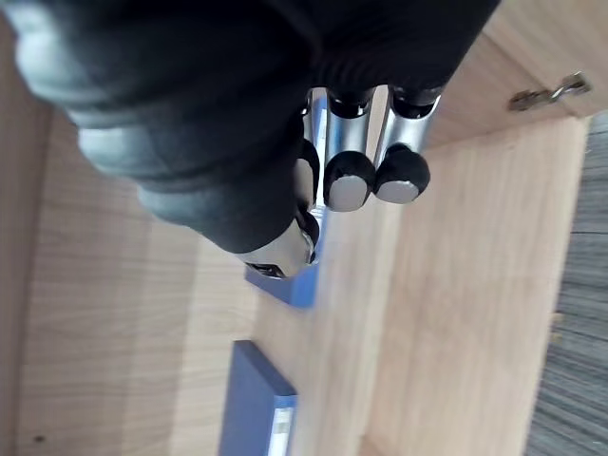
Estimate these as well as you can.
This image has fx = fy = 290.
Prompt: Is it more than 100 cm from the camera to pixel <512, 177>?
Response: no

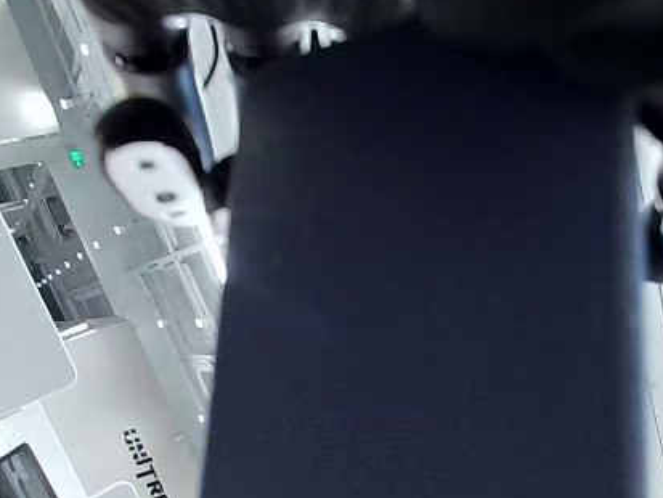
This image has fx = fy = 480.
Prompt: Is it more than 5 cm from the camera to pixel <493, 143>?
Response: yes

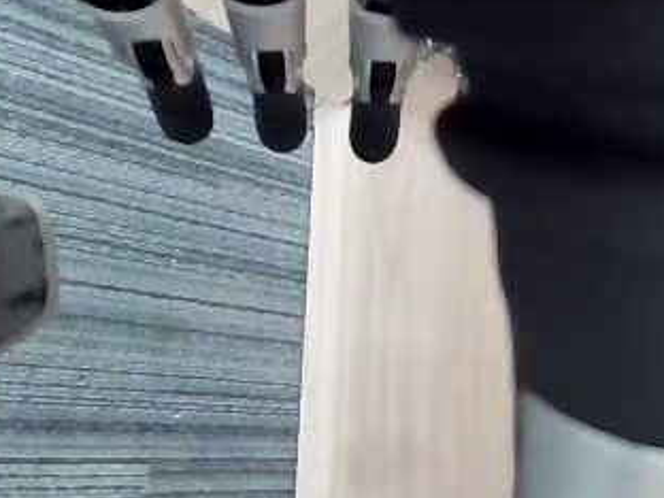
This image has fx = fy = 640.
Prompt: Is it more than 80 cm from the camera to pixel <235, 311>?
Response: no

